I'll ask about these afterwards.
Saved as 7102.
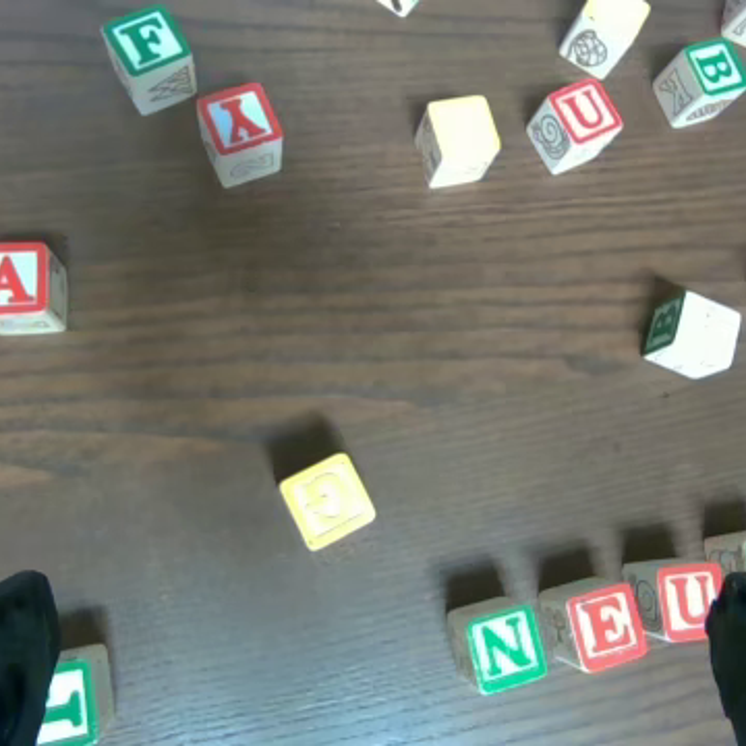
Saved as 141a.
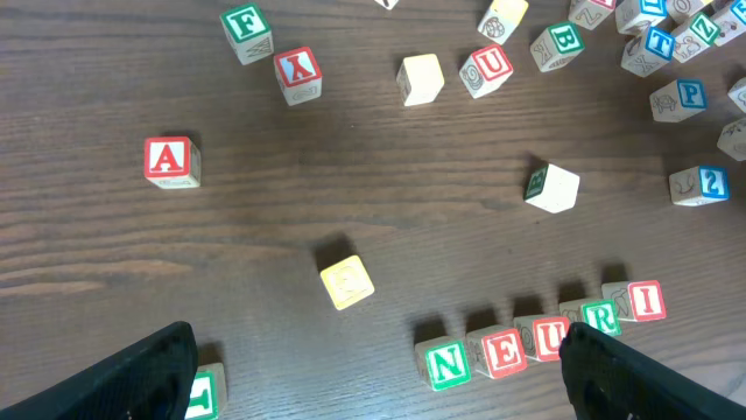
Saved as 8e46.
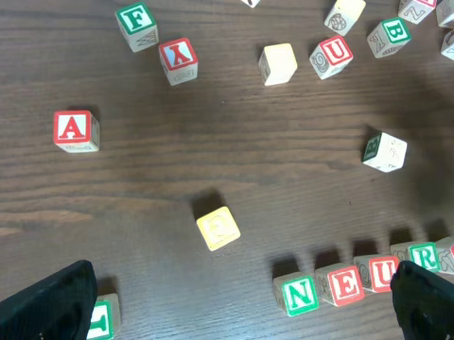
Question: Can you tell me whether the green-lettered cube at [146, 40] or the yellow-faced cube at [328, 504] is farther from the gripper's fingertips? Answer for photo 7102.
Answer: The green-lettered cube

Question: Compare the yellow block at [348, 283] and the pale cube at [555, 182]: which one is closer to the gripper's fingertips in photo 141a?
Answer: The yellow block

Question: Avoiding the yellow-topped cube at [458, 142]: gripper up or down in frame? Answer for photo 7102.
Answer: Down

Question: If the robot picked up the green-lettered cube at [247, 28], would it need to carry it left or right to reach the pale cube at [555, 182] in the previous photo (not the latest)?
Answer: Right

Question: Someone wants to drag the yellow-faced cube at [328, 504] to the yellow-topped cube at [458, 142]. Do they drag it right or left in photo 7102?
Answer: Right

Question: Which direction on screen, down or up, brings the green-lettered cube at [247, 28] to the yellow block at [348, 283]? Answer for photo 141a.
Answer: Down

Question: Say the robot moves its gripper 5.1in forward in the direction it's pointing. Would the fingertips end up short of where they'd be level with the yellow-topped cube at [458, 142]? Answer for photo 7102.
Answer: Yes

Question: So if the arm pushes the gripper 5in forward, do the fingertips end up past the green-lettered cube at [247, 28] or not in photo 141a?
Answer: No

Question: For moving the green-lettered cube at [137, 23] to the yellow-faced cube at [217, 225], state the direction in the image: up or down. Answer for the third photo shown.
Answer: Down

